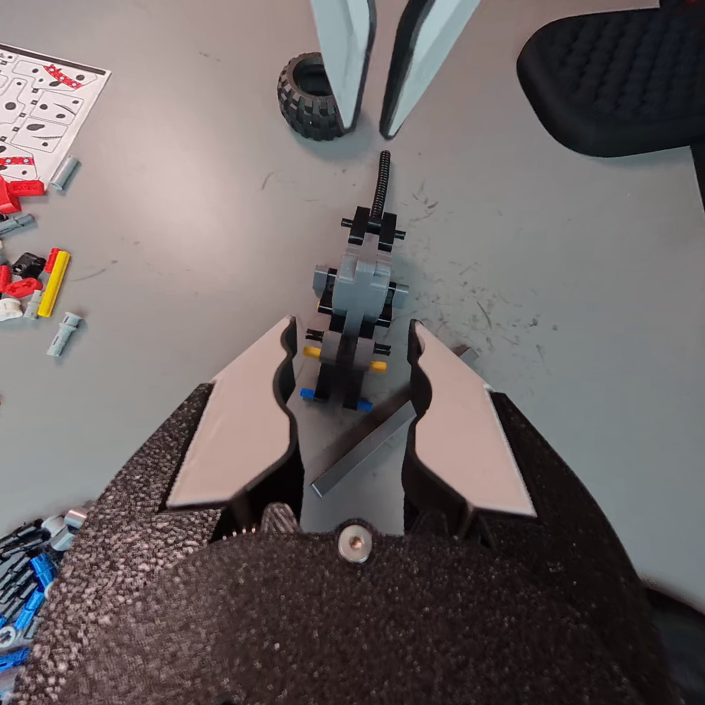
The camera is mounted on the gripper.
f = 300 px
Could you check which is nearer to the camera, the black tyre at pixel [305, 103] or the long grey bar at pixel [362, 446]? the long grey bar
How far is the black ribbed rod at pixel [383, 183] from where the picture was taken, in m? 0.196 m
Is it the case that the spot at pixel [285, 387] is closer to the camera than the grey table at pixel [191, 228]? yes
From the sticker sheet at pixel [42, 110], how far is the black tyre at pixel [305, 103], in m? 0.178 m
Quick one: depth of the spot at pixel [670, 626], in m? 0.135 m
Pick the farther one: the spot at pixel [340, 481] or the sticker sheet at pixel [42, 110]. the sticker sheet at pixel [42, 110]
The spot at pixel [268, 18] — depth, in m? 0.237 m
